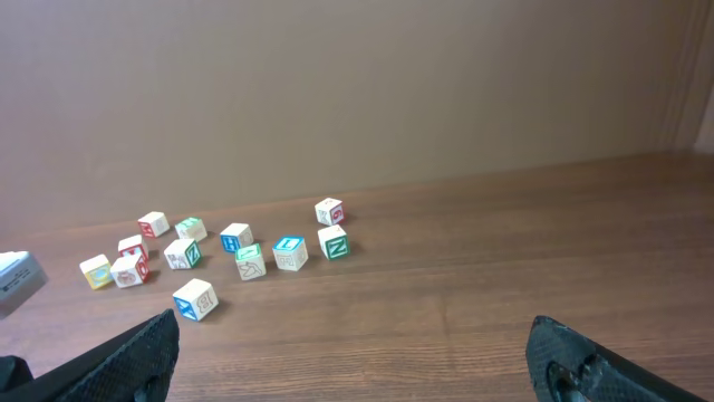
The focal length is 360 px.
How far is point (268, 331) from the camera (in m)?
0.359
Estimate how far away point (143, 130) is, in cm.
59.7
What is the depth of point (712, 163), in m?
0.538
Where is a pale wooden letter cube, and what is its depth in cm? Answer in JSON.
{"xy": [154, 225], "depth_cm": 58.0}
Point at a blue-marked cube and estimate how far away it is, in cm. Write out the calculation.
Position in the image: (237, 236)
Edge pixels: (222, 243), (250, 229)
Apparent size = √((250 − 222)² + (243 − 229)²) = 31 px
Actual size ≈ 4.2 cm
Depth = focal length × actual size ÷ apparent size = 360 × 4.2 ÷ 31 = 48.8 cm
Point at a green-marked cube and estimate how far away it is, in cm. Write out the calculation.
Position in the image: (333, 236)
Edge pixels: (330, 227), (337, 256)
Apparent size = √((337 − 330)² + (256 − 227)²) = 30 px
Actual size ≈ 3.8 cm
Depth = focal length × actual size ÷ apparent size = 360 × 3.8 ÷ 30 = 45.6 cm
